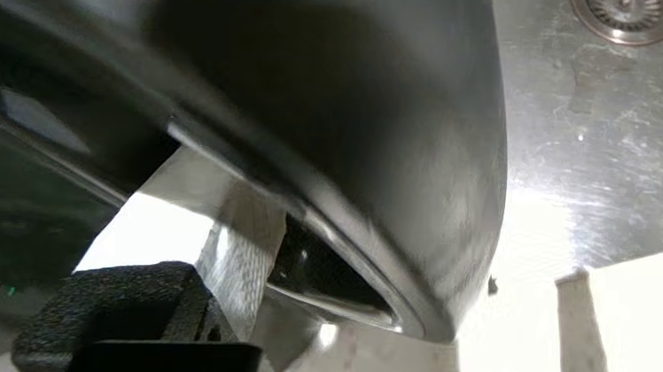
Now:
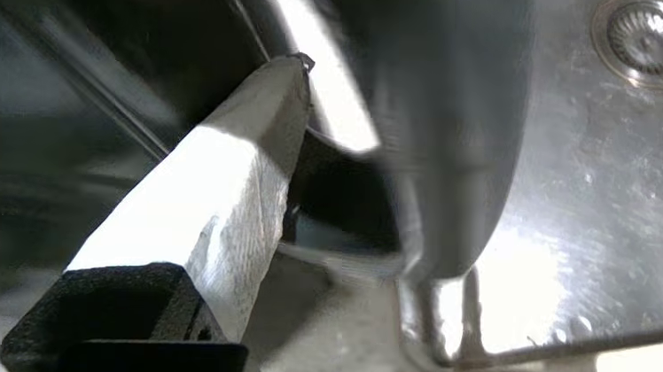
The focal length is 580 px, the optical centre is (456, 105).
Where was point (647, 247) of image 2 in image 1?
[644, 194]
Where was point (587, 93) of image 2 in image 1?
[571, 56]
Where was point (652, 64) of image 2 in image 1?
[632, 22]
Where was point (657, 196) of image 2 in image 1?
[648, 145]
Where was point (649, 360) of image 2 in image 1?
[634, 274]
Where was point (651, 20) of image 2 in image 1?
out of view
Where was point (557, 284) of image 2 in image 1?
[562, 239]
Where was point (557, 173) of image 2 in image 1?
[550, 134]
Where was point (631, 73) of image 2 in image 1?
[613, 33]
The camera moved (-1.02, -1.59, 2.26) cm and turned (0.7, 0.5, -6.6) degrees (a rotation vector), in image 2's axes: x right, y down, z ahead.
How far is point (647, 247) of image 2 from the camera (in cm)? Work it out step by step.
Same point in image 1: (644, 194)
Lens distortion: small
With the camera's turn undone = (644, 194) rotated by (-0.7, -0.5, 6.6) degrees = (627, 222)
Parallax in y = 222 - 247 = -25 px
Pixels from centre = 222 - 105 = 117 px
Depth = (focal length * move down - pixels from centre * move ahead) / parallax = (580 * (-1.59) - 117 * 2.26) / (-25) = (-922.2 - 264.42) / (-25) = -1186.62 / (-25) = 47.5 cm
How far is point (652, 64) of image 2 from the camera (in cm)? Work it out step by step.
Same point in image 1: (632, 22)
Lens distortion: small
With the camera's turn undone = (632, 22) rotated by (-0.7, -0.5, 6.6) degrees = (634, 50)
Parallax in x = 634 - 652 = -18 px
Pixels from centre = 634 - 456 = 178 px
Depth = (focal length * move right - pixels from centre * move ahead) / parallax = (580 * (-1.02) - 178 * 2.26) / (-18) = (-591.6 - 402.28) / (-18) = -993.88 / (-18) = 55.2 cm
